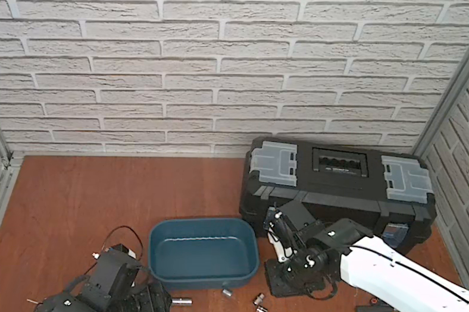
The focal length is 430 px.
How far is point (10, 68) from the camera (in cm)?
105.2
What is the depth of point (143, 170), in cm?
120.7
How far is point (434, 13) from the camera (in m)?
0.95
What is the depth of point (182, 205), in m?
1.12
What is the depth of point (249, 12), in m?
0.94
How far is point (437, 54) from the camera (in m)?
1.02
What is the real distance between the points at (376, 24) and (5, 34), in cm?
83.8
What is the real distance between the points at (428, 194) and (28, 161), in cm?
102.0
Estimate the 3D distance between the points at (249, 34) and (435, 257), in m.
0.69
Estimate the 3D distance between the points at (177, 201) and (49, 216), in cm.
33.1
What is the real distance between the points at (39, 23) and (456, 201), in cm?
108.9
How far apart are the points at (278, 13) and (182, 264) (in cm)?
60.1
